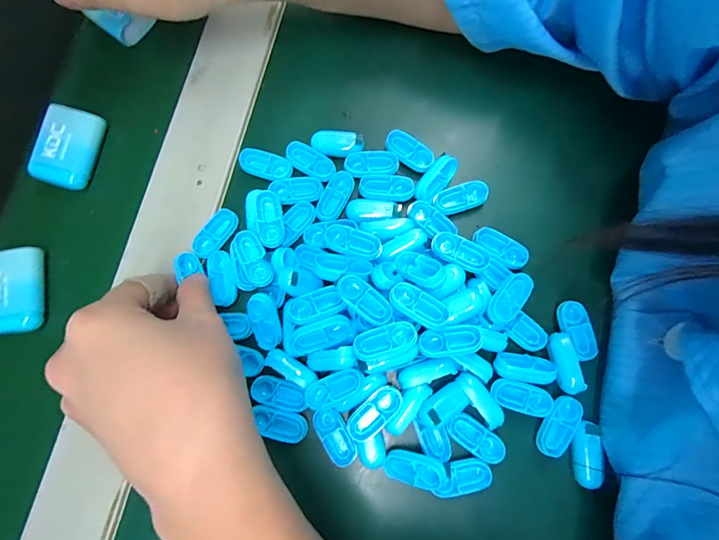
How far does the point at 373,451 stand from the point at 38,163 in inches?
10.81

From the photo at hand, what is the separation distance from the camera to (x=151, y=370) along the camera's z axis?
0.528 ft

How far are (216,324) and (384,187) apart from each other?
0.425ft

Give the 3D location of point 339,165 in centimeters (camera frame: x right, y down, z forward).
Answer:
(-1.3, -6.9, 26.3)

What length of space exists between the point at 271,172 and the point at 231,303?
0.087 metres

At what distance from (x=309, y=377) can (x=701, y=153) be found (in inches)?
8.54

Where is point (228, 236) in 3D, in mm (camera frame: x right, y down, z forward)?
(-82, -21, 249)

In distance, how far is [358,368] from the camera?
0.716 feet

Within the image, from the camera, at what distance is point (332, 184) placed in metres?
0.253

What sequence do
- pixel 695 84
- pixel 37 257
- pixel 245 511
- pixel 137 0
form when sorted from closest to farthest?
pixel 245 511 → pixel 695 84 → pixel 137 0 → pixel 37 257

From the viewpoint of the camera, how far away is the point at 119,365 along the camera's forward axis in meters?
0.158

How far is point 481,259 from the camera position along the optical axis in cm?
22.9

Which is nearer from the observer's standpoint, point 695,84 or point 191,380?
point 191,380

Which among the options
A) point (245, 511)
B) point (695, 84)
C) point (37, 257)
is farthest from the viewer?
point (37, 257)

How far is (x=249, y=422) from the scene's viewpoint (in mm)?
168

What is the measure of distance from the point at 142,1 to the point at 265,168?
0.113 metres

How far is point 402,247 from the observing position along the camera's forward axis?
23.5 cm

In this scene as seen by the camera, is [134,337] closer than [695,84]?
Yes

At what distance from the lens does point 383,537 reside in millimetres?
236

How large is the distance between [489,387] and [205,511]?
15.4 centimetres

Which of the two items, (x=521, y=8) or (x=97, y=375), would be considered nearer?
(x=97, y=375)

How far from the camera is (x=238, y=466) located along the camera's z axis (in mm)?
153

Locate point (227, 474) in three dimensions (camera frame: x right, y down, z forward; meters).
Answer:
(-0.050, 0.077, 0.150)
